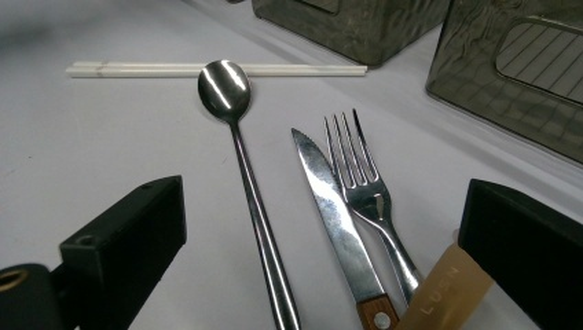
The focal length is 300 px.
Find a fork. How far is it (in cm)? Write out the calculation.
Position in the image: (365, 191)
Edge pixels: (358, 215), (391, 202)
Span in pixels = √((391 − 358)² + (215 − 202)²) = 35 px
Real span ≈ 1.8 cm
Distance from the camera = focal length × real span / span in pixels = 300 × 1.8 / 35 = 15.4 cm
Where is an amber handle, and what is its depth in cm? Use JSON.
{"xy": [377, 314], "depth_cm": 11.4}
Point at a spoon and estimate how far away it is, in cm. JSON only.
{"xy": [223, 81], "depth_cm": 20.6}
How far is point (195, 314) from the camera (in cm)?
12.6
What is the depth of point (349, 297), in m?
0.124
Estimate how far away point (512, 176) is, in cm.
15.4
